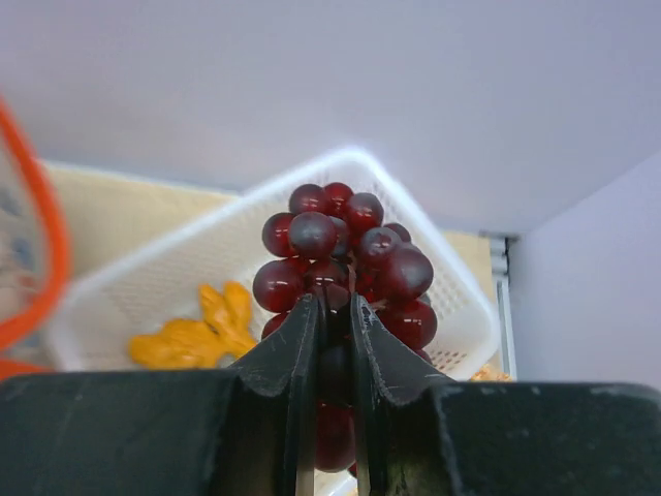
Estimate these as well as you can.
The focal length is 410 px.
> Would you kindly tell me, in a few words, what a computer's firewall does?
Filters network traffic
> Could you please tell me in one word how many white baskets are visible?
One
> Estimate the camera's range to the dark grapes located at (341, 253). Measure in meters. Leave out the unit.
0.170
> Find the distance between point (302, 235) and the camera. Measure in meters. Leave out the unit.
0.159
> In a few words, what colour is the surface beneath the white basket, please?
Light beige or pale yellow
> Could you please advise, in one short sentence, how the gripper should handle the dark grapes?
Please grip them gently so that they aren't crushed or knocked off the bunch.
